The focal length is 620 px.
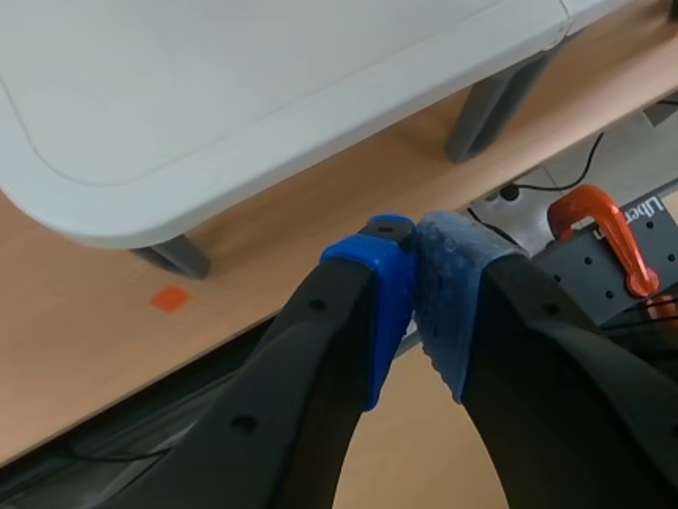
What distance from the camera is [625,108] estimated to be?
0.517 metres

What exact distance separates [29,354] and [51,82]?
280 millimetres

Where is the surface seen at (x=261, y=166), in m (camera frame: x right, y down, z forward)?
(-0.035, -0.040, 0.279)

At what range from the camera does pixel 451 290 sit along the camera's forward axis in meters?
0.115

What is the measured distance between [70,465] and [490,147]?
17.36 inches

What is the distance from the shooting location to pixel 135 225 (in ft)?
0.909

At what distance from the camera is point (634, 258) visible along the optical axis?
1.522 ft

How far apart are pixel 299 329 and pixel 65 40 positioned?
25.6cm

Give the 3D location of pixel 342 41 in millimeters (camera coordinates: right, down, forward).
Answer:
(2, -100, 288)

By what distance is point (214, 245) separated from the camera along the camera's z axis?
499 millimetres

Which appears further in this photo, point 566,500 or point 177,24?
point 177,24

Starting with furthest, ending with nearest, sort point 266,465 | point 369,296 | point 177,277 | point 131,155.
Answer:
point 177,277 > point 131,155 > point 369,296 > point 266,465

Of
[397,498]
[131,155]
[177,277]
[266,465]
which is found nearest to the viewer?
[266,465]

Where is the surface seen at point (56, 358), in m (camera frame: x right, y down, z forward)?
(-0.217, 0.079, 0.488)

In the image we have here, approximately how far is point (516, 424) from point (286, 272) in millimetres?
408

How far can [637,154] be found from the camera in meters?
1.245

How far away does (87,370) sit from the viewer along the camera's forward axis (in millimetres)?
486

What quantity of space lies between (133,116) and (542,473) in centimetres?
24.7

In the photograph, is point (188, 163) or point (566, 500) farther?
point (188, 163)

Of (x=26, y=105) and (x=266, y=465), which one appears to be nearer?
(x=266, y=465)

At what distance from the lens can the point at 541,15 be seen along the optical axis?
292 millimetres

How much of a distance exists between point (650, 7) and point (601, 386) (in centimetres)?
57.1

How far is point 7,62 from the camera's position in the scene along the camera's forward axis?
28.2 centimetres
